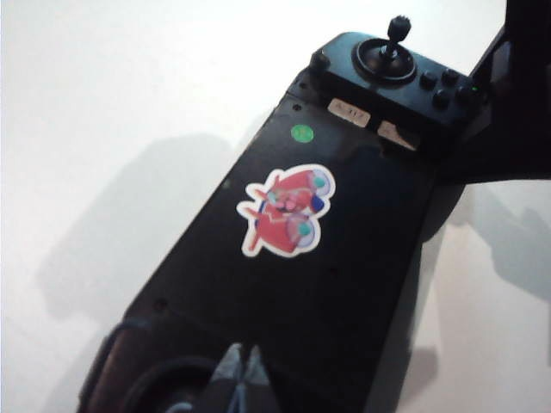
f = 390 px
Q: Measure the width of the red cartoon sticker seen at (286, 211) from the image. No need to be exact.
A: Maybe 4 centimeters.
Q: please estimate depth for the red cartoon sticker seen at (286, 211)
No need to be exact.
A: I'd estimate 15 centimeters.
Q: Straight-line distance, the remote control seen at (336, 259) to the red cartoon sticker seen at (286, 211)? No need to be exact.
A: I get 3 centimeters.
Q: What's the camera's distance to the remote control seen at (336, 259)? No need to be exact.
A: Its depth is about 14 centimeters.
